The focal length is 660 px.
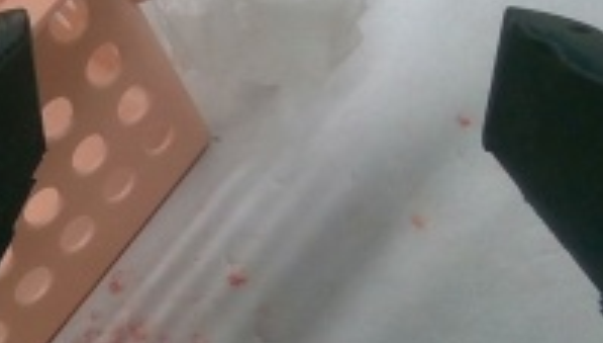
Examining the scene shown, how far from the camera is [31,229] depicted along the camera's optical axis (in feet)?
0.46

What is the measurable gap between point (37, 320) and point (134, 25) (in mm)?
75

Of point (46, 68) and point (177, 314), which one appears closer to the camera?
point (46, 68)

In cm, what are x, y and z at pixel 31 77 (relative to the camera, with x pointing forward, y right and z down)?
(9.5, -4.1, -1.4)

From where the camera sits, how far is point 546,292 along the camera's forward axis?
0.15 metres

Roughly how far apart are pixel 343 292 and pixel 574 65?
0.08m

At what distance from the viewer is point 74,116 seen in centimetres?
13.3

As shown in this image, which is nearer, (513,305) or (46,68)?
(46,68)

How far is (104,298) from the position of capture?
0.17 m

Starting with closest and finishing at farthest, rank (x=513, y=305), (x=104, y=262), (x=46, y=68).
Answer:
1. (x=46, y=68)
2. (x=513, y=305)
3. (x=104, y=262)

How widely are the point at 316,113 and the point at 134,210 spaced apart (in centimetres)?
5.5

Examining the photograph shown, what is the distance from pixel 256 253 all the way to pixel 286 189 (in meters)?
0.02

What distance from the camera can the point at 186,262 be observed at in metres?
0.17

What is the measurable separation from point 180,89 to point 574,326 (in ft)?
0.33

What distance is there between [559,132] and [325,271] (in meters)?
0.07

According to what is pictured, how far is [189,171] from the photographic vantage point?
181 millimetres

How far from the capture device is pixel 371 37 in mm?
188

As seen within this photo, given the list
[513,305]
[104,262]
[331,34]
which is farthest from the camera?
[331,34]

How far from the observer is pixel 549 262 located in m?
0.15

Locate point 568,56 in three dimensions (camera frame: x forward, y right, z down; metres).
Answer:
(0.094, 0.037, -0.016)

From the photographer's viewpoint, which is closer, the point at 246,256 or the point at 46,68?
the point at 46,68

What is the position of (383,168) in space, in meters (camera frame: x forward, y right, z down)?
(0.168, 0.020, -0.001)

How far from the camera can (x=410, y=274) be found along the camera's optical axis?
15.5 cm
